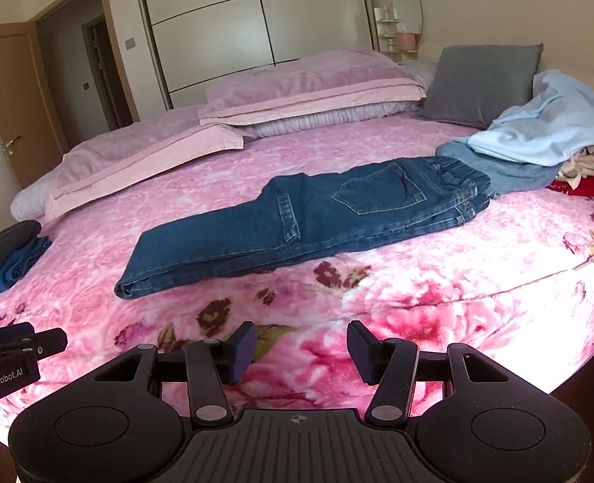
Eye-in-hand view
Locate the grey cushion with one point.
Answer:
[478, 82]
What's the difference between how far point [87, 119] is and how far point [159, 324] is from the camera? In feet, please.
Answer:
7.3 ft
Estimate depth: point [386, 303]. In feet, please.
Answer:
1.1 ft
